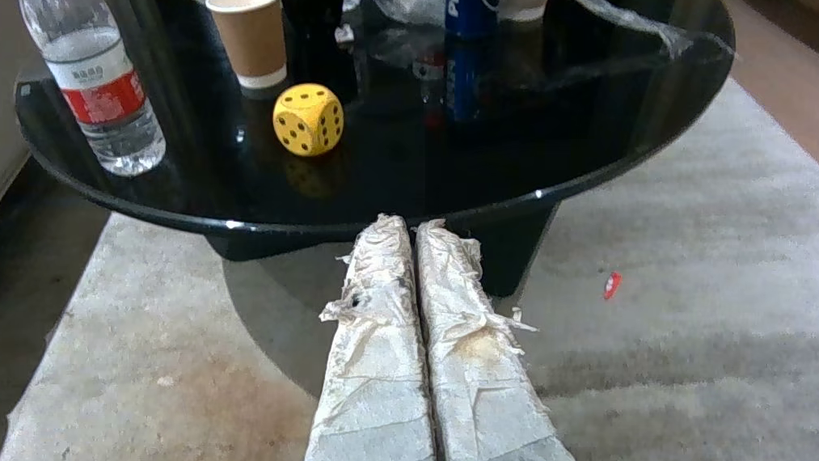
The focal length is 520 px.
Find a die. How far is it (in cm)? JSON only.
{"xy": [308, 107], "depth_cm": 47.5}
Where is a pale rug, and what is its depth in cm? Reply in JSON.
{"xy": [707, 381], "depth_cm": 75.6}
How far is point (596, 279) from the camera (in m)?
0.899
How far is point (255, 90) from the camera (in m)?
0.609
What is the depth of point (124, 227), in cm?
113.1
